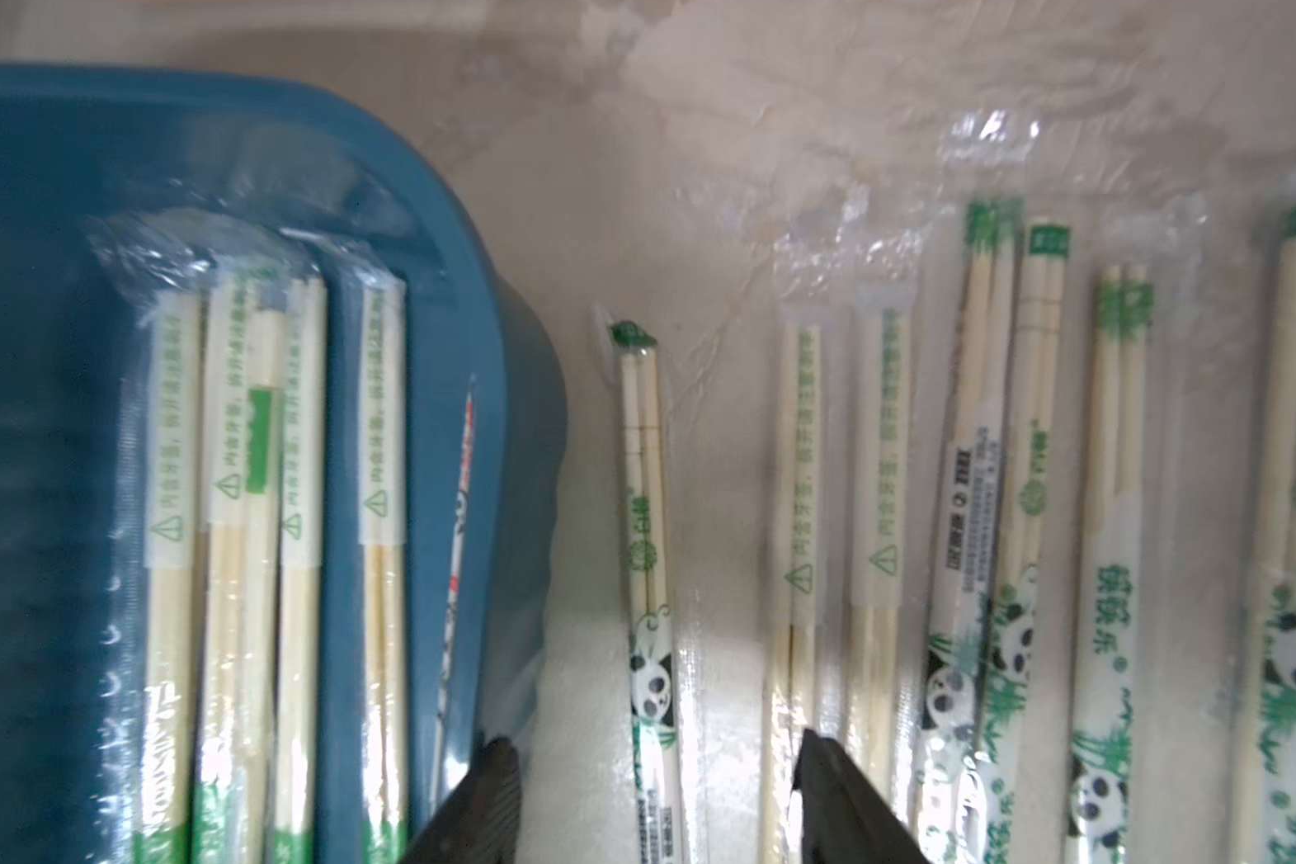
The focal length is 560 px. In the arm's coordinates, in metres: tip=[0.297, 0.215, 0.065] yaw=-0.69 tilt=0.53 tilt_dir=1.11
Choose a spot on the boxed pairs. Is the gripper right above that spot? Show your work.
Boxed pairs: pixel (238, 490)
Spot straight below the gripper: (688, 685)
Offset right in the image ≈ -0.132 m
Offset up in the image ≈ 0.047 m
Image right, in the arm's axes = (cos(yaw), sin(yaw)) = (cos(-0.69), sin(-0.69)) = (0.771, -0.637)
Image up, in the arm's axes = (-sin(yaw), cos(yaw)) = (0.637, 0.771)
Move = offset right * image right + offset up * image up = -0.132 * (0.771, -0.637) + 0.047 * (0.637, 0.771) = (-0.072, 0.120) m
Goal = tip + move = (0.297, 0.215) + (-0.072, 0.120) = (0.225, 0.335) m
Length of the move = sqrt((-0.072)^2 + 0.120^2) = 0.140 m
Lined up (within 0.02 m)? 0.140 >= 0.02, so no
